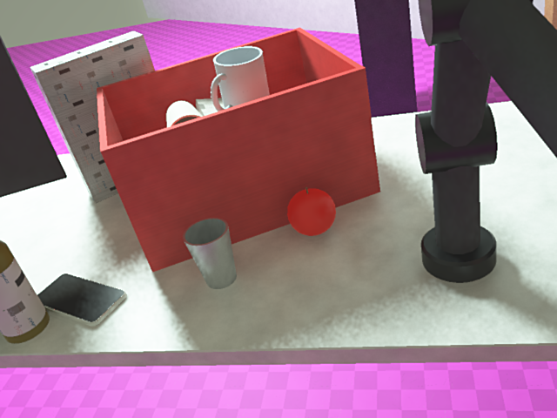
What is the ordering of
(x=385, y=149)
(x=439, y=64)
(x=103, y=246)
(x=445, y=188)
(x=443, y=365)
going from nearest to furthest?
1. (x=439, y=64)
2. (x=445, y=188)
3. (x=103, y=246)
4. (x=385, y=149)
5. (x=443, y=365)

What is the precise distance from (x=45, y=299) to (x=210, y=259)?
29.2 centimetres

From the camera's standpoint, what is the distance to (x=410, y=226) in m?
0.84

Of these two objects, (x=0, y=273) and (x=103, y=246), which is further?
(x=103, y=246)

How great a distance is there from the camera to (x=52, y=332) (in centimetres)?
80.9

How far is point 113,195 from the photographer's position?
1.13 meters

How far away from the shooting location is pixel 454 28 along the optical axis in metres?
0.46

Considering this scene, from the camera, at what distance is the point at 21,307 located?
782mm

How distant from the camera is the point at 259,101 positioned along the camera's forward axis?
0.80 meters

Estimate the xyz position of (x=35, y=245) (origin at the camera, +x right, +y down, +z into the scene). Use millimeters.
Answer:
(-451, 67, 1028)

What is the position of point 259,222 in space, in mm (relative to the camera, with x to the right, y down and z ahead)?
(-30, 22, 896)

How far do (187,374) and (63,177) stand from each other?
2.641ft

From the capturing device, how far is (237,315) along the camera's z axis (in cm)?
75.8

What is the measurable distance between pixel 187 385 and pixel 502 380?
0.81 metres

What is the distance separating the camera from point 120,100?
1026 millimetres

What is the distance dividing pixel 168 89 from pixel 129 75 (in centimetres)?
8.3

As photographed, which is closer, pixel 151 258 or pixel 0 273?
pixel 0 273
